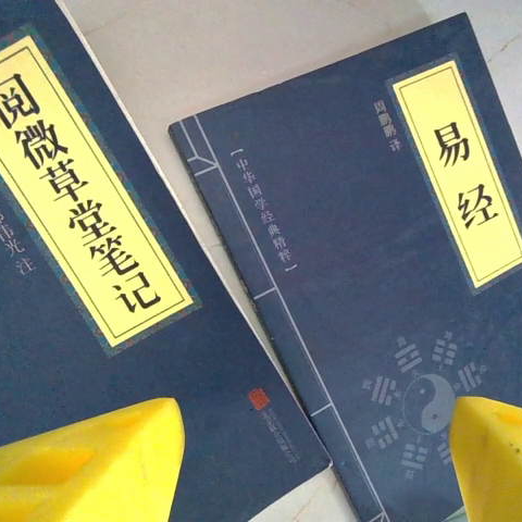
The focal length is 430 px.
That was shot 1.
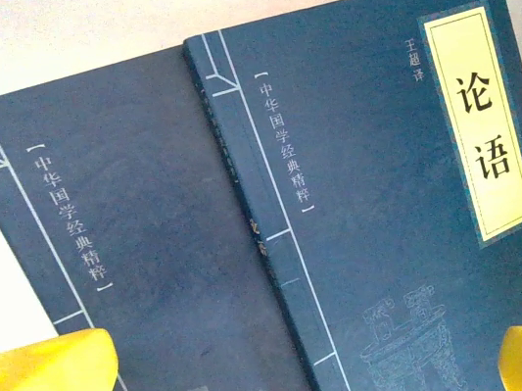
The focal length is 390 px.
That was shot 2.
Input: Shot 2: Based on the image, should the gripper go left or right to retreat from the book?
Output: left
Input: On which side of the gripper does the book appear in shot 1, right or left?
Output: right
